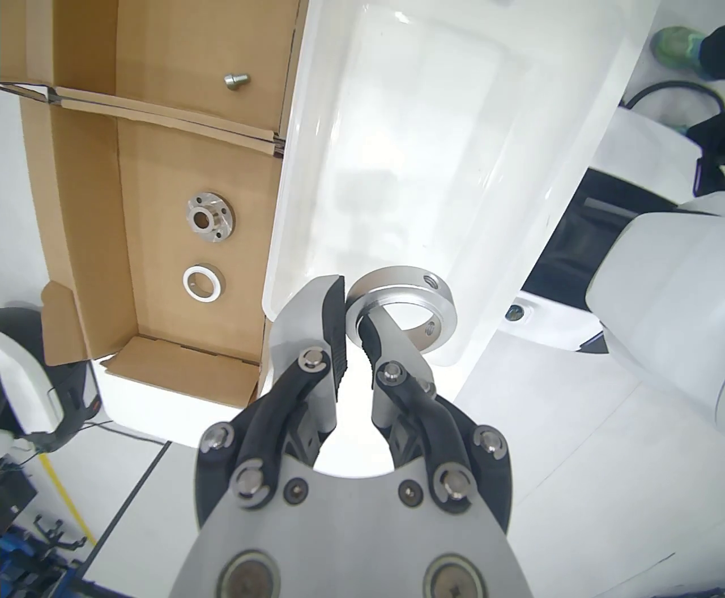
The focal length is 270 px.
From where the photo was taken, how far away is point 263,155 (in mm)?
278

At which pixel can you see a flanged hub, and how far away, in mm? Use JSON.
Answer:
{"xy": [210, 216], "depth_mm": 294}

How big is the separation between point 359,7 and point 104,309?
0.45m

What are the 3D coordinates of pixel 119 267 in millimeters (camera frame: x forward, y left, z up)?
(339, 306, 47)

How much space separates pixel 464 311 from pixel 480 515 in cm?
31.3

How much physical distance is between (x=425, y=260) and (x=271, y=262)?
177 mm

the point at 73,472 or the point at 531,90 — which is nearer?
the point at 531,90

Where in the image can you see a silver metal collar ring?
(400, 306)

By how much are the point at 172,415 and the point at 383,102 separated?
0.58m

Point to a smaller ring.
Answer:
(202, 282)

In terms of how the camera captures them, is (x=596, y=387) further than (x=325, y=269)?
Yes

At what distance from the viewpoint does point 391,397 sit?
83 mm

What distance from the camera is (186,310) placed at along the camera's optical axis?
0.38m

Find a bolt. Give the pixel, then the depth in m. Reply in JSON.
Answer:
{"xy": [235, 82], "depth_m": 0.246}

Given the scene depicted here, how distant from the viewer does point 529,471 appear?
1.58 meters

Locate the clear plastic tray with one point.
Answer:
[453,141]

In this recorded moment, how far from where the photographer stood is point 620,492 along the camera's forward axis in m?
1.64

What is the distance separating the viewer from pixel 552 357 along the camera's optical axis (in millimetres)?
1184

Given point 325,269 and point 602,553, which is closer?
point 325,269

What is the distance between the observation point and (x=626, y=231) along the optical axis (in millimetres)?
336

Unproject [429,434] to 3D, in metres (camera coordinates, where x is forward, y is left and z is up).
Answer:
(0.070, -0.020, -0.034)

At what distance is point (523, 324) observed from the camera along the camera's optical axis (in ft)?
2.36
